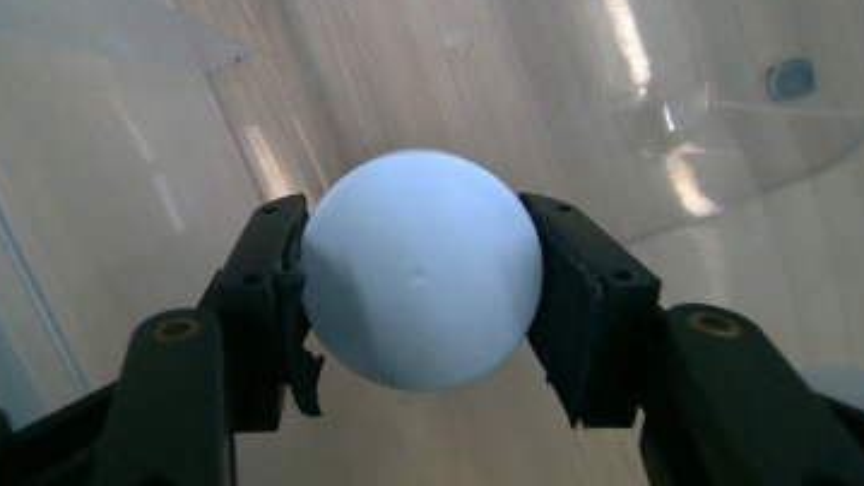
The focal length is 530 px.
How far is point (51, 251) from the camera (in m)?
0.160
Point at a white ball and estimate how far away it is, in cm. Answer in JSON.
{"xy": [424, 268], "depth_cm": 8.5}
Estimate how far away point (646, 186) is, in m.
0.148
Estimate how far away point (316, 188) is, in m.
0.153
